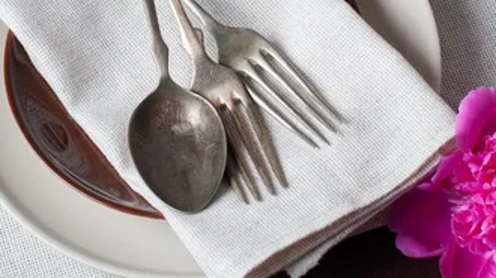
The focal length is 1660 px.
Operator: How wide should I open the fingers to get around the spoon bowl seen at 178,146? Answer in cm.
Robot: Approximately 5 cm.
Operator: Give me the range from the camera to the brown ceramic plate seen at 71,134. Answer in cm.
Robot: Approximately 82 cm.
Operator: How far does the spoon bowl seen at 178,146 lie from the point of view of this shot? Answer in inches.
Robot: Roughly 31 in from the viewpoint.
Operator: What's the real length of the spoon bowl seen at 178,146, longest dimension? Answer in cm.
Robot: It's about 6 cm long.
